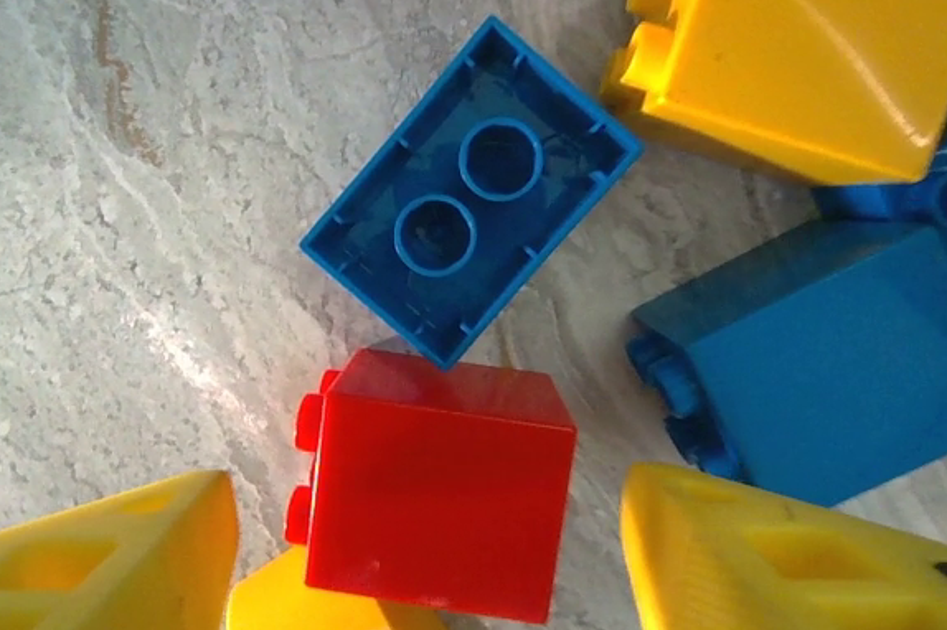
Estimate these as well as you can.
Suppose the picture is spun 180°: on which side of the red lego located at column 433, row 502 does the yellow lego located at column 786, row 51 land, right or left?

Left

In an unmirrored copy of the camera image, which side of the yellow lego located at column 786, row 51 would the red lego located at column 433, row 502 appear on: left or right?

Left

